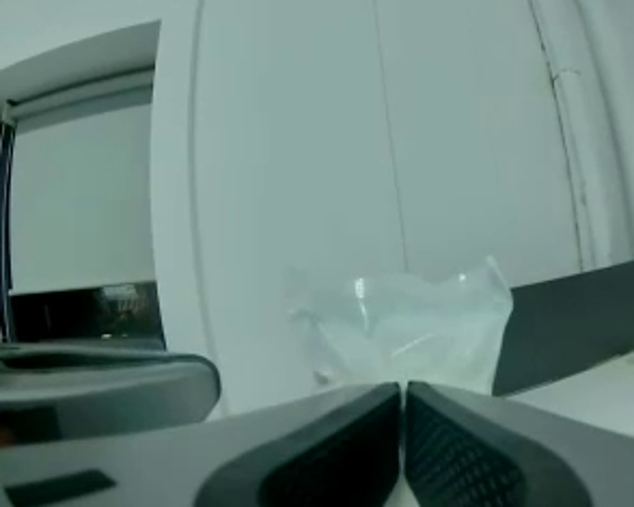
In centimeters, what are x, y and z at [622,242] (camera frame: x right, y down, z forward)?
(88.2, -1.6, 68.8)

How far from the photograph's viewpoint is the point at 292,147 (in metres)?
0.757

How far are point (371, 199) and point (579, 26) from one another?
3.079 ft

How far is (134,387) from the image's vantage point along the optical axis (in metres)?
0.109

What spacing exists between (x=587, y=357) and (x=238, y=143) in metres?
0.993

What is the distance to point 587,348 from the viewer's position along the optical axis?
0.598 metres

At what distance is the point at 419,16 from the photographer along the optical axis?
2.421 feet

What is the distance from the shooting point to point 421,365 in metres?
0.120

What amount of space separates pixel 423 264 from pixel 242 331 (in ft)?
1.470

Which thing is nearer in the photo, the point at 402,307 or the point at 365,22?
the point at 402,307

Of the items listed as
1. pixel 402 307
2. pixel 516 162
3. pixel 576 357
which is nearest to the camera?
pixel 402 307

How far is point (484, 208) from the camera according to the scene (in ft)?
2.403

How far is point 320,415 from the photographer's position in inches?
3.43

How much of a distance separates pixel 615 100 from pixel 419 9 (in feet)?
2.183

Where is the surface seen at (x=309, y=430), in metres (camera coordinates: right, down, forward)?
(-0.003, 0.043, 0.078)

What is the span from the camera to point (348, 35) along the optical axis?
0.748 meters

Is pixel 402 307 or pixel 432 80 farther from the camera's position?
pixel 432 80

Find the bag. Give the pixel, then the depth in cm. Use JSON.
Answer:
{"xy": [397, 313], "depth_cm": 13.0}
